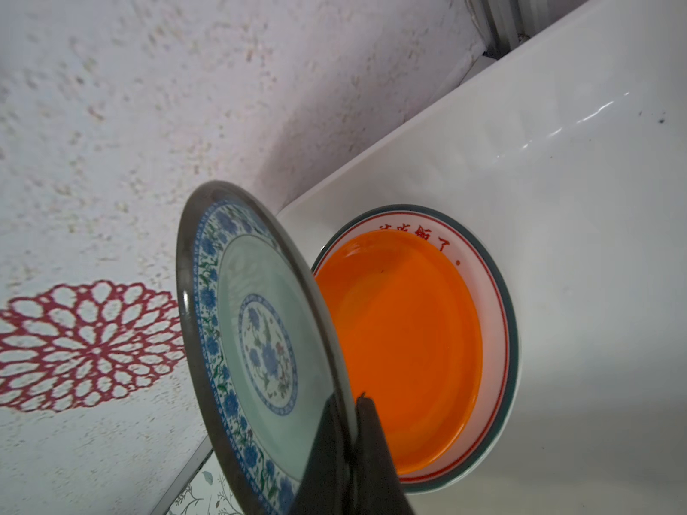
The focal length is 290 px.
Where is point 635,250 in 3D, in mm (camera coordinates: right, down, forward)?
(173, -4, 165)

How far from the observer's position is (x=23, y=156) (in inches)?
7.14

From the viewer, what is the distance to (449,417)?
0.546 ft

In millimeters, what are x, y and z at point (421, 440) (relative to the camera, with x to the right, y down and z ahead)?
(48, 103, 174)

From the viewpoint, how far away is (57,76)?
0.168m

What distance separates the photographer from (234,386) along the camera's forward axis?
16.8 cm

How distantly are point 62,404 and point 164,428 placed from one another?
5.47 inches

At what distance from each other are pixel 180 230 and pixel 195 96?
0.110 m

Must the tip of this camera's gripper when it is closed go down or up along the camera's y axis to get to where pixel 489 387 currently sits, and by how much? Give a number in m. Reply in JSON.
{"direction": "down", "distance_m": 0.018}

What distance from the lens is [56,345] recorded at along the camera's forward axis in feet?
0.872

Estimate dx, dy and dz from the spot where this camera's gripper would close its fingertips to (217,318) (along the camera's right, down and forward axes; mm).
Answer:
(-74, -16, 73)

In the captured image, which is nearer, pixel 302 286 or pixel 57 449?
pixel 302 286

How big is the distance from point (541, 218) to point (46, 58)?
0.317 m

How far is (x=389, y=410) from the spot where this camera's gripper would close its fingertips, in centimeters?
11.2

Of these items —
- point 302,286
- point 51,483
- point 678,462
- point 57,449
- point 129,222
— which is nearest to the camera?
point 302,286

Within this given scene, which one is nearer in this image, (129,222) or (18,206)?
(18,206)

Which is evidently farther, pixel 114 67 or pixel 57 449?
pixel 57 449

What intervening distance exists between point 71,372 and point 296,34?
35.6cm

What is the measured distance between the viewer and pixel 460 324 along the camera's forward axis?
0.171 metres

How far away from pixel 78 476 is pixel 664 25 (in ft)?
2.186

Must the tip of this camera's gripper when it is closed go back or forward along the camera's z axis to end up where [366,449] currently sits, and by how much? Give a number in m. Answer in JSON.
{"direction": "back", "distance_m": 0.024}

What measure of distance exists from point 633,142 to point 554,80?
0.204 ft

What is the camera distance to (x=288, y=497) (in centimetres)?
13.2

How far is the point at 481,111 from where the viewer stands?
191mm

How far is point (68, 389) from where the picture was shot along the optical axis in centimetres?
30.0

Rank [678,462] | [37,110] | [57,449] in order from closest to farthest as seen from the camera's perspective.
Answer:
[678,462] → [37,110] → [57,449]

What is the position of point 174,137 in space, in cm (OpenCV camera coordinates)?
(-12.4, -8.3, 21.3)
